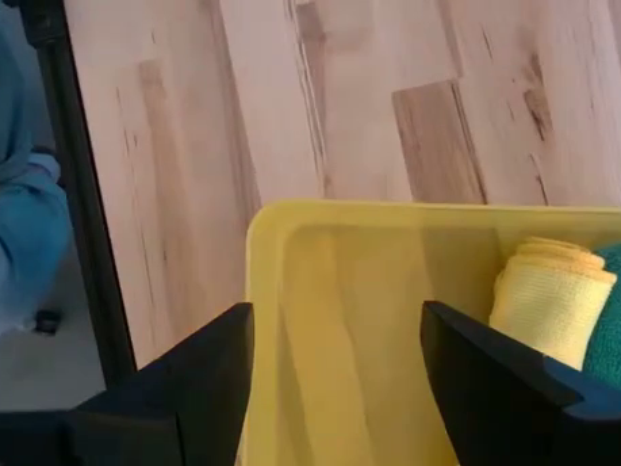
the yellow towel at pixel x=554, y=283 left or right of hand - Right
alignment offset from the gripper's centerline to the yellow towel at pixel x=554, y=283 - 0.110 m to the right; 0.031 m down
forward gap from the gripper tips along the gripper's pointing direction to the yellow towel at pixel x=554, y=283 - 0.087 m
